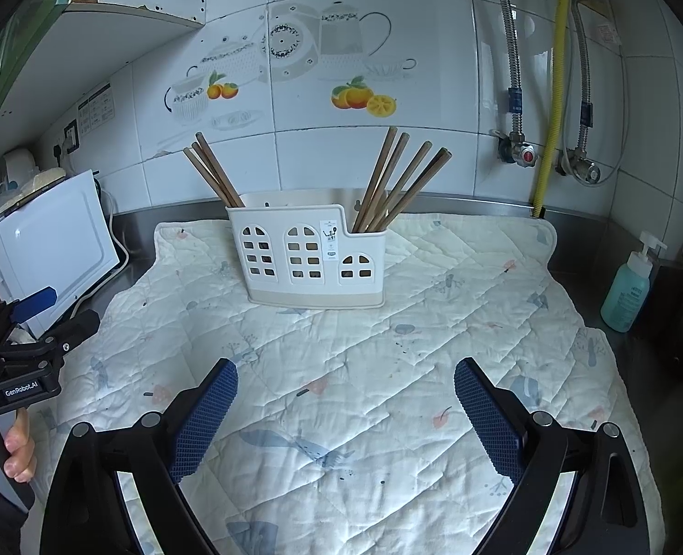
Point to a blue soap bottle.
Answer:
(630,288)

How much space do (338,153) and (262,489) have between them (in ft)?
1.499

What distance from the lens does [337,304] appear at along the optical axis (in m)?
0.372

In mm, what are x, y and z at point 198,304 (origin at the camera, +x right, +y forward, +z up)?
(-218, 393, -40)

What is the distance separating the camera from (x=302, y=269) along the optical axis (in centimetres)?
35.0

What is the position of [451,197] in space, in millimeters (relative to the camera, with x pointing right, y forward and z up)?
(179, 424, 131)

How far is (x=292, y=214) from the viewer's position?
1.014 ft

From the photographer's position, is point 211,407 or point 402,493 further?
point 402,493

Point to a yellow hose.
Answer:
(558, 89)

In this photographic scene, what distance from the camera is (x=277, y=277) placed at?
364 millimetres

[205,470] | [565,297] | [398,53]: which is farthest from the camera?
[565,297]

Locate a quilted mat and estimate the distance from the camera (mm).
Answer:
[391, 361], 291 mm

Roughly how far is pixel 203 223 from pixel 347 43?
411mm

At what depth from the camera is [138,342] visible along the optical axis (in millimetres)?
320

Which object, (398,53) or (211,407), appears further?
(398,53)

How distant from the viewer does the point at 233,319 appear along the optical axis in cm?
36.1

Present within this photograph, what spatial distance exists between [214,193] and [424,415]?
0.512 metres

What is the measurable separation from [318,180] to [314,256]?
18.7 cm

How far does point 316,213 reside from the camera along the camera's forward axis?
305mm

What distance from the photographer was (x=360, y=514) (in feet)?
0.516

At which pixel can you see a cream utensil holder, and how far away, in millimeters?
(310,258), 340 millimeters
